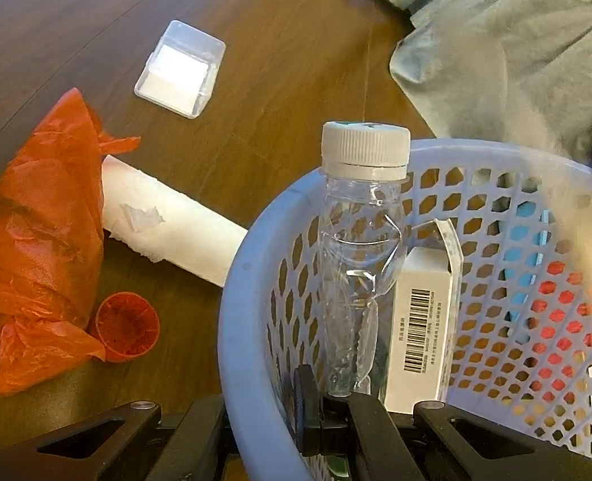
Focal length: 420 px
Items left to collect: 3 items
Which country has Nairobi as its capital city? Kenya
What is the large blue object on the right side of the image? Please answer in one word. Basket
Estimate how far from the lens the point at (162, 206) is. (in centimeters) I'd estimate 24.5 centimeters.
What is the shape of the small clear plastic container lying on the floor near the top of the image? Rectangular with rounded corners
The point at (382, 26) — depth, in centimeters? 78.0 centimeters, roughly.
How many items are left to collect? There are 3 items left to collect.
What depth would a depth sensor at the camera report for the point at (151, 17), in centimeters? 34.7 centimeters, roughly.
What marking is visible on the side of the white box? The side of the white box bears a black barcode.
